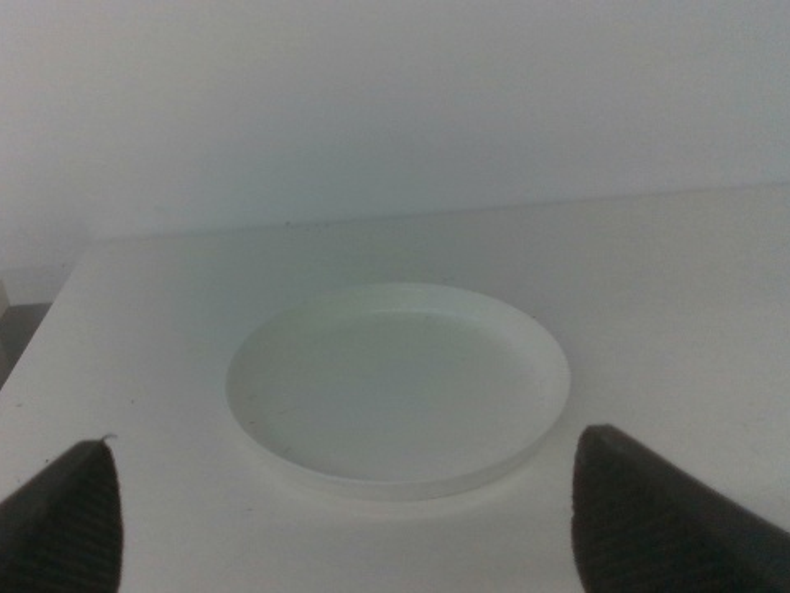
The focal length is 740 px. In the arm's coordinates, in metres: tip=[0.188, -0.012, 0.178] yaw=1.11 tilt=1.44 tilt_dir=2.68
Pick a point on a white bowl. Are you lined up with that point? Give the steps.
White bowl: pixel (397, 387)
Going straight down, the gripper lands: below the image
Gap right in the image ~ 0.030 m
Gap up in the image ~ 0.244 m
Image right, in the arm's axes = (cos(yaw), sin(yaw)) = (cos(1.11), sin(1.11)) = (0.445, 0.896)
Image up, in the arm's axes = (-sin(yaw), cos(yaw)) = (-0.896, 0.445)
Move = gap right * image right + gap up * image up = 0.030 * (0.445, 0.896) + 0.244 * (-0.896, 0.445) = (-0.205, 0.135) m
Goal = tip + move = (0.188, -0.012) + (-0.205, 0.135) = (-0.017, 0.123) m
Distance to move = sqrt((-0.205)**2 + 0.135**2) = 0.245 m
Lined up (within 0.02 m)? 0.245 >= 0.02, so no
